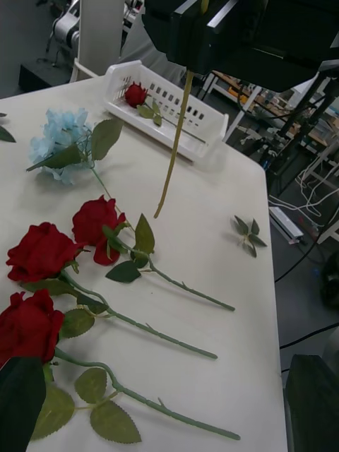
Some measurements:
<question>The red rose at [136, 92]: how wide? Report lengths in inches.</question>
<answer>2.5 inches</answer>
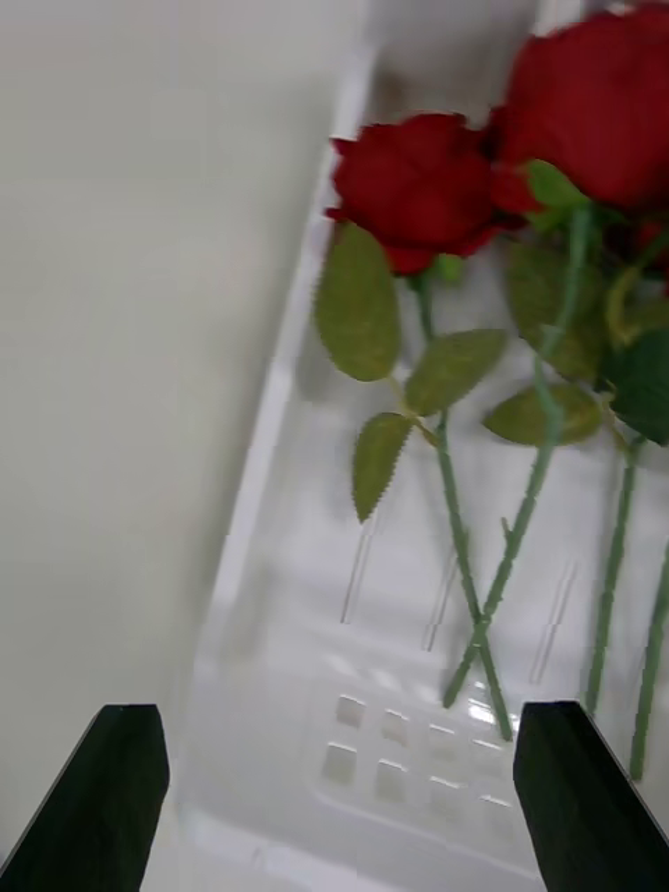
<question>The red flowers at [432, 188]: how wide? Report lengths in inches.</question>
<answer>2.5 inches</answer>
